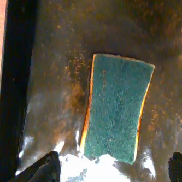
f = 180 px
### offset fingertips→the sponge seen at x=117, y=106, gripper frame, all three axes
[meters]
0.002 to the right, 0.001 up, 0.060 forward

